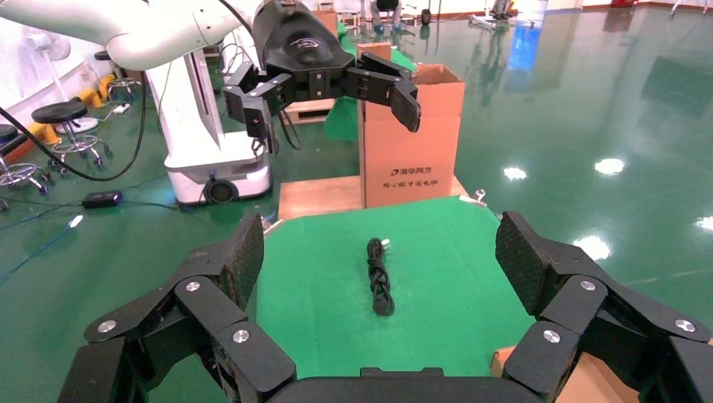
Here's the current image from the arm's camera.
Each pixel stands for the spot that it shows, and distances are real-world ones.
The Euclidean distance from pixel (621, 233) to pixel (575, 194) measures 35 cm.
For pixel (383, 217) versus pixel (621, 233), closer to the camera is pixel (383, 217).
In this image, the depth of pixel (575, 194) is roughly 203 cm.
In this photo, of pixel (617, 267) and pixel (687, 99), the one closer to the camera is pixel (617, 267).
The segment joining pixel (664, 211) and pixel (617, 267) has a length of 59 cm.
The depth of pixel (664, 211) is 187 cm.
